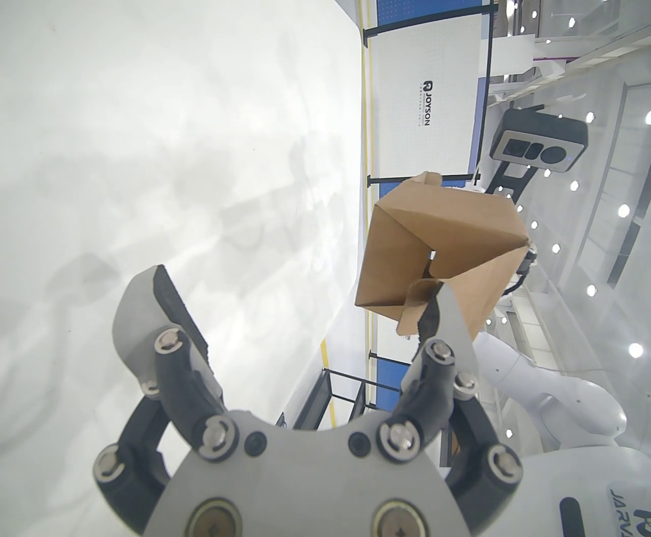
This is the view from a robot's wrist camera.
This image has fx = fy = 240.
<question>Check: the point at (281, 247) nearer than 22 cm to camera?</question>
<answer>No.</answer>
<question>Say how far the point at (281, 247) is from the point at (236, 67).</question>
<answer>190 mm.</answer>
